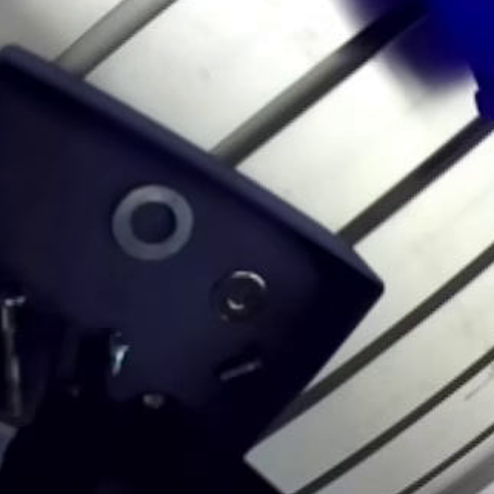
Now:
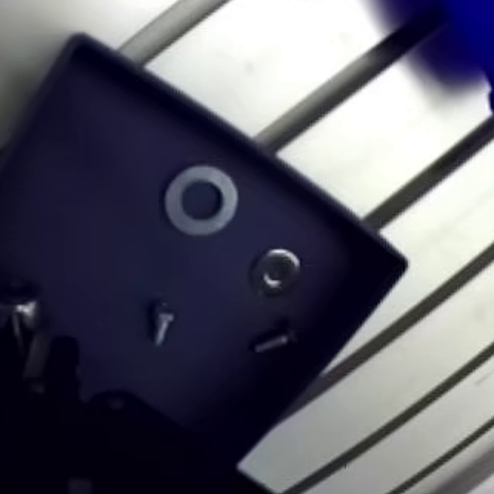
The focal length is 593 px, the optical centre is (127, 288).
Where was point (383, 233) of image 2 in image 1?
[359, 248]
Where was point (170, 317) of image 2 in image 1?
[125, 348]
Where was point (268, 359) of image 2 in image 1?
[236, 385]
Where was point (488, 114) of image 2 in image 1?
[475, 115]
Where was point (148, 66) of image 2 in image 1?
[90, 76]
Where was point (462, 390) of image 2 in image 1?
[450, 405]
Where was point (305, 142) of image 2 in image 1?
[269, 152]
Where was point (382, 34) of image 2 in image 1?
[353, 30]
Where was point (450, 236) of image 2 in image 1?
[434, 247]
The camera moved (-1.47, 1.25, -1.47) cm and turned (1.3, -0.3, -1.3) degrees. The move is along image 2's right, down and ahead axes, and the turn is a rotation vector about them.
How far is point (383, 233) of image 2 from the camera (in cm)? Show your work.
Match in image 1: (359, 248)
Lens distortion: too large to triangulate
Depth by eye ≈ 20.6 cm
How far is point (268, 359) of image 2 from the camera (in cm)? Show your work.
Match in image 1: (236, 385)
Lens distortion: small
Without the rotation = (236, 385) rotated by (-1.3, 0.3, 1.3) degrees = (237, 401)
Parallax in y = 401 - 359 = 42 px
Pixels from centre = 401 - 288 = 113 px
Depth = (focal length * move down - pixels from centre * move ahead) / parallax = (593 * 1.25 - 113 * (-1.47)) / 42 = (741.25 - (-166.11)) / 42 = 907.36 / 42 = 21.6 cm
